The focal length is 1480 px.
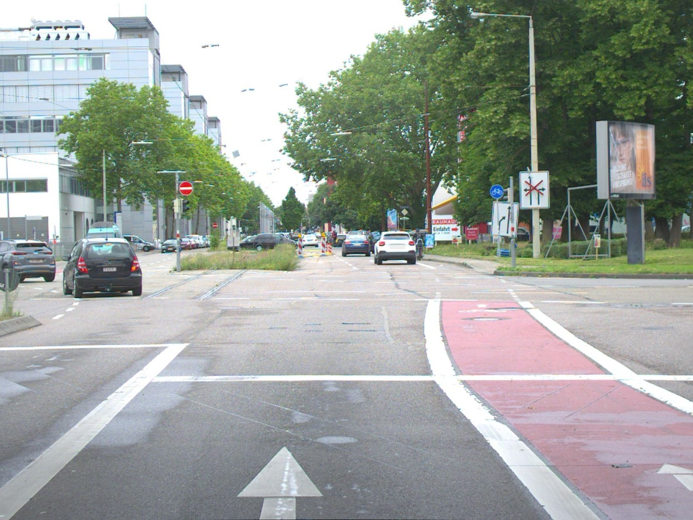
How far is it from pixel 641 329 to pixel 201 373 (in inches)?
367

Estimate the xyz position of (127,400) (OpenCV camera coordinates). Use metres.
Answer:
(-2.07, 1.32, 14.01)

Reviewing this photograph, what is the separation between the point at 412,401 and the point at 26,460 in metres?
4.47

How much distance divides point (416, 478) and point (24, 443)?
3370 mm

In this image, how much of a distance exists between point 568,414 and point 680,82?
67805 millimetres

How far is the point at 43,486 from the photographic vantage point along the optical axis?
9260mm

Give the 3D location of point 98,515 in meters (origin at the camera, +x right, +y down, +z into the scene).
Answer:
(-1.40, 1.42, 8.34)

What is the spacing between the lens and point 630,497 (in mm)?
8934

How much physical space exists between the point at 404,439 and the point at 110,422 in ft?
8.69

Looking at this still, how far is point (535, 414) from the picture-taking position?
41.4ft

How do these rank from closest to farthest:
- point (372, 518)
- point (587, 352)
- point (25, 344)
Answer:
point (372, 518), point (587, 352), point (25, 344)

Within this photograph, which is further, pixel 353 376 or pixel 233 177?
pixel 233 177

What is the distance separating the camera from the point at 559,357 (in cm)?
1827

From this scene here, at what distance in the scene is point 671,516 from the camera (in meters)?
8.32

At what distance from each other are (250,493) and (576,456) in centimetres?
262

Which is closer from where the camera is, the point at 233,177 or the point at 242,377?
the point at 242,377

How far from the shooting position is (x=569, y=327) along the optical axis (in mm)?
23715

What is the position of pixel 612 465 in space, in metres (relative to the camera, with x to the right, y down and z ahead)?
(1.79, 1.38, 10.06)

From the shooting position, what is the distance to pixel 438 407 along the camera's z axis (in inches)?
523

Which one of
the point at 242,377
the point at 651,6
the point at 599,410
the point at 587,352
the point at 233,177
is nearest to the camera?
the point at 599,410

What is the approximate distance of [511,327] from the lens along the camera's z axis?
948 inches

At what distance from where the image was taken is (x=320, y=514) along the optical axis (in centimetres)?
834

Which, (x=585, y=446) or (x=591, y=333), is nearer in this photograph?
(x=585, y=446)
